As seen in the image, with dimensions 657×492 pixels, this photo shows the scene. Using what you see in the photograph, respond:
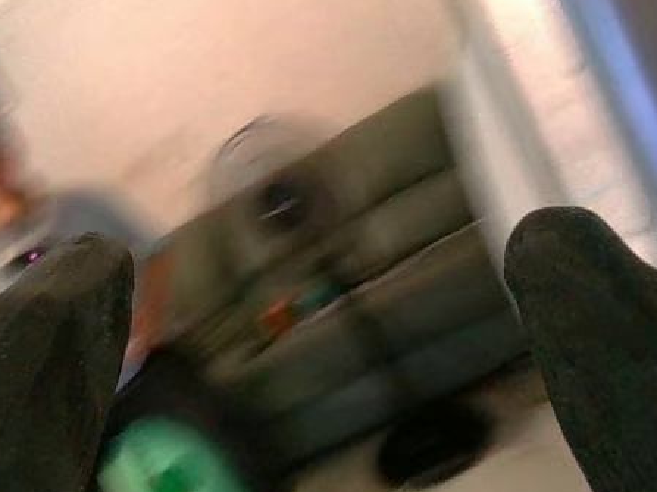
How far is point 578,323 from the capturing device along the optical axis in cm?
8.2

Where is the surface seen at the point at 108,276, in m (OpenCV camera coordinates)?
(-0.032, 0.004, 0.084)

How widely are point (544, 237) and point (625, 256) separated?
15 mm

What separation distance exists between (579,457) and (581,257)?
0.029m

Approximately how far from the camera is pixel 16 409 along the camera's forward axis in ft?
0.196

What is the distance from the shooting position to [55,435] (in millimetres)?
68

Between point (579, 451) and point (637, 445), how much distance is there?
0.047 feet

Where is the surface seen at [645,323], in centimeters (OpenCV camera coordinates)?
(3.6, 0.9, 7.0)

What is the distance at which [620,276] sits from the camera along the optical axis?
2.98 inches

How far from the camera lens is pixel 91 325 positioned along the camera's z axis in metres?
0.079

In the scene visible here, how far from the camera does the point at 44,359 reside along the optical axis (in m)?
0.065

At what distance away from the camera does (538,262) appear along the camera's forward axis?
0.093m

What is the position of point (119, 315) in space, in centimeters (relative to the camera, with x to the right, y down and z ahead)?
(-3.2, 1.1, 8.9)

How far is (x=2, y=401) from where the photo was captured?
59 mm

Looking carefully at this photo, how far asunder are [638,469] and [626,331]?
0.016 meters

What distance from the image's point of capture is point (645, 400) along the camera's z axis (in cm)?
7.1

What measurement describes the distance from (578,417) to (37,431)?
2.75 inches
